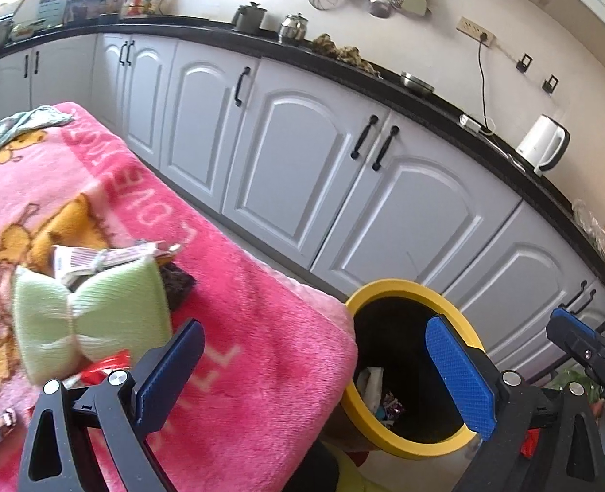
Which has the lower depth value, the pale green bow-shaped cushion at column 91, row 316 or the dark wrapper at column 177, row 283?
the pale green bow-shaped cushion

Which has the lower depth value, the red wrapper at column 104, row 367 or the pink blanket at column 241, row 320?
the red wrapper

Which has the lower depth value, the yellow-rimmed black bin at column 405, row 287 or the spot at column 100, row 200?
the spot at column 100, row 200

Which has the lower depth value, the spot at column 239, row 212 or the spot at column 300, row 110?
the spot at column 300, row 110

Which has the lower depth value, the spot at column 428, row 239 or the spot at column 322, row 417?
the spot at column 322, row 417

